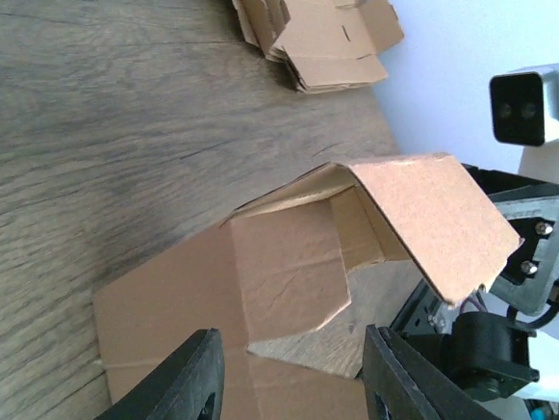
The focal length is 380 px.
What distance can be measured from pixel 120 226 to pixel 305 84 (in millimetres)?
290

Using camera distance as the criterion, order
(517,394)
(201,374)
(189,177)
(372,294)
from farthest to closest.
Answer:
(372,294) > (517,394) > (189,177) > (201,374)

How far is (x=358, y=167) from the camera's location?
0.112 metres

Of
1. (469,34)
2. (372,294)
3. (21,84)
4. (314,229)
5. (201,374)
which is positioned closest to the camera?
(201,374)

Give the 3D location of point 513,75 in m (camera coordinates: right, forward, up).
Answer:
(0.137, 0.214, 0.078)

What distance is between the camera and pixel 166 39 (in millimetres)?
378

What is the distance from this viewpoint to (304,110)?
502 mm

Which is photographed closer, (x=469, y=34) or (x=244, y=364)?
(x=244, y=364)

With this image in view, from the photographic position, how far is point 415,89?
656 millimetres

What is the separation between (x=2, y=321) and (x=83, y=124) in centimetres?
15.1

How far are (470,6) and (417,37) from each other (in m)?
0.088

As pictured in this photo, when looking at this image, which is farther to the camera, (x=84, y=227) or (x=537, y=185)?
(x=84, y=227)

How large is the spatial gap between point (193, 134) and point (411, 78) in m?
0.453

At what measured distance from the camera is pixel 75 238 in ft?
0.897

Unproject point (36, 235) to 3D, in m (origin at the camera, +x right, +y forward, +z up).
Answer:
(-0.164, 0.258, -0.017)

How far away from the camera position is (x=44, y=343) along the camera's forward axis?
24.5 centimetres

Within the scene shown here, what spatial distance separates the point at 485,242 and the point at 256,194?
29.1 cm

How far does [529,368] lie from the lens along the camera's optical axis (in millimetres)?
368

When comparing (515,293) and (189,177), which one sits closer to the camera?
(515,293)

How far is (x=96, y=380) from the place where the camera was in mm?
258

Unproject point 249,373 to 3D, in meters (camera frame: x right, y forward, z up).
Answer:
(-0.011, 0.134, -0.058)

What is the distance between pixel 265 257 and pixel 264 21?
35.9 cm

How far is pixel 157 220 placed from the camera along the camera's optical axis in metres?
0.320
